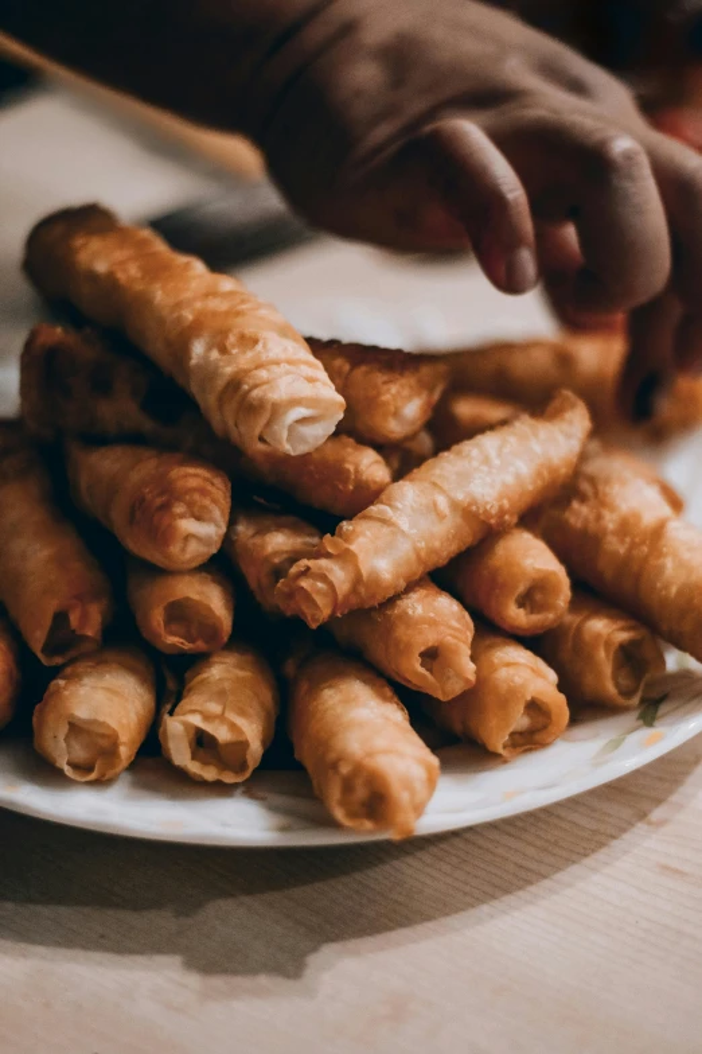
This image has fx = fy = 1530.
[request] Is the surface at (573, 753) at a shallower depth than the surface at (670, 399)? Answer in JSON.
[reply] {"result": true}
[request] Give me the depth of the golden brown spring roll at (174, 420). I need it in centimeters. Answer in JSON.
[reply] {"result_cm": 40.2}
[request] 78 cm: is the surface at (210, 504) farther than that from the camera? Answer in JSON.
[reply] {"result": false}
[request] At what distance from the camera does the surface at (576, 370) appear (centimeters)? Answer in JSON.
[reply] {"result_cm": 50.2}
[request] Tell me the distance between the surface at (670, 399) and the golden brown spring roll at (174, 420). I need it in centimeters. Answer in JSON.
[reply] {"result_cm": 18.3}
